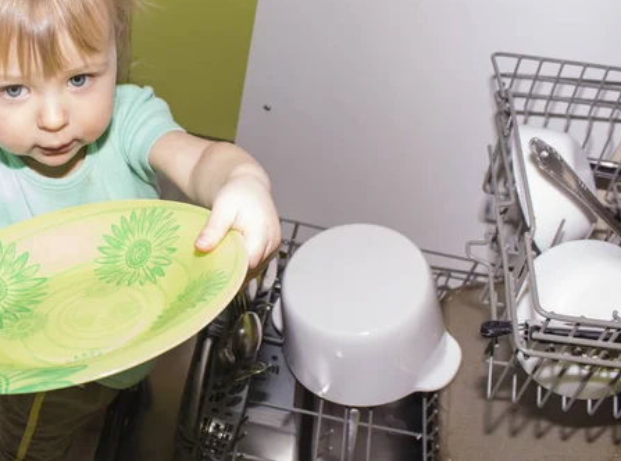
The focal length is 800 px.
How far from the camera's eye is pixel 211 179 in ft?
2.47

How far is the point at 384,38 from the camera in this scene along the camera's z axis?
1.01 meters

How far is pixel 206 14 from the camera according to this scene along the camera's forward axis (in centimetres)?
109

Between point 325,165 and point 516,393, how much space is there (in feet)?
1.55

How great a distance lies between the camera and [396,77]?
3.44 ft

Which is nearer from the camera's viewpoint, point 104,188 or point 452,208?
point 104,188

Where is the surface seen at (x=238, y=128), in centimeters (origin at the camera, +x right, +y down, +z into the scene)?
(-11, -15, 118)

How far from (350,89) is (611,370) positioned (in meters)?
0.52

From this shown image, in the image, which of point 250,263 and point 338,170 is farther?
point 338,170

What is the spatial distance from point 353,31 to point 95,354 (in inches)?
22.2

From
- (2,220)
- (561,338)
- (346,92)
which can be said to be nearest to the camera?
(561,338)

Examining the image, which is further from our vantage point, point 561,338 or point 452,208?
point 452,208

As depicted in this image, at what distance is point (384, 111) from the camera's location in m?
1.09

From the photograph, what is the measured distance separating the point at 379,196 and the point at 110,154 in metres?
0.49

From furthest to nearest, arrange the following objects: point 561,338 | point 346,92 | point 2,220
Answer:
point 346,92 > point 2,220 > point 561,338

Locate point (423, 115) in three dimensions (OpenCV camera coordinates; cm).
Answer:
(15, -16, 108)

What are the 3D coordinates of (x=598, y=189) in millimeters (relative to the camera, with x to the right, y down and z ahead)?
(371, -53, 1049)

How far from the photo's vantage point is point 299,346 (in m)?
0.82

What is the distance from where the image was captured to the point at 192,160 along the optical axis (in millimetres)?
782

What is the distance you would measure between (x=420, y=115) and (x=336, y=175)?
0.17m

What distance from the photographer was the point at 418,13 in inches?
38.7

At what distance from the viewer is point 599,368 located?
2.35 feet

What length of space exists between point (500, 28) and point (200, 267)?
54cm
